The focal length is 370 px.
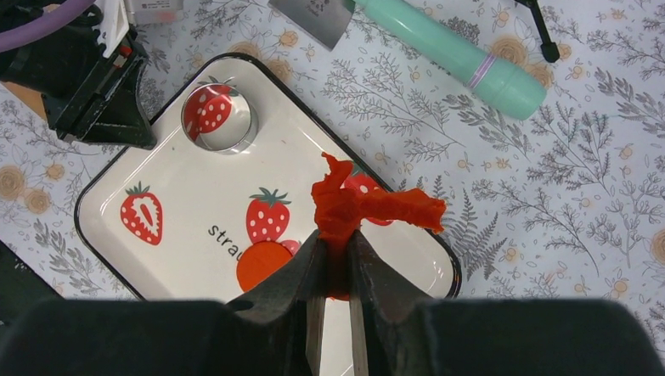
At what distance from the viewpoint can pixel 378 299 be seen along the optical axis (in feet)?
0.25

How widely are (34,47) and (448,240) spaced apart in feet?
1.26

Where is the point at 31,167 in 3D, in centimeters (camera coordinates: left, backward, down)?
(34.3, -42.1, -2.3)

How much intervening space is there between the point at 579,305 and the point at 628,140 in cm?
45.3

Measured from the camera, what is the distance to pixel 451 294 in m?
0.37

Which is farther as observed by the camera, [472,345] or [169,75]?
[169,75]

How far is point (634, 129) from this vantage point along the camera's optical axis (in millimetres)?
377

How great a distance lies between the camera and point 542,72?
0.39 m

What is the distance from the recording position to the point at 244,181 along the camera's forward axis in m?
0.40

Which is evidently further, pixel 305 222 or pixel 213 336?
pixel 305 222

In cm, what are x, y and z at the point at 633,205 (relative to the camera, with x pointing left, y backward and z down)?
(-31.4, -37.4, 1.9)

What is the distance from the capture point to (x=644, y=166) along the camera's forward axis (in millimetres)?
375

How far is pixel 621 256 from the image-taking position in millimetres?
372

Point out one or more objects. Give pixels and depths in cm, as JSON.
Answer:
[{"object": "wrapper", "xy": [339, 209], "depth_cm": 13.7}]

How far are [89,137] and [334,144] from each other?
0.746 ft

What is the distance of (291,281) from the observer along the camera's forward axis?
9.0 cm

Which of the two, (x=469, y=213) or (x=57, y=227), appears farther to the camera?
(x=57, y=227)

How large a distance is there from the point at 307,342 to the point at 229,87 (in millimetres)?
357
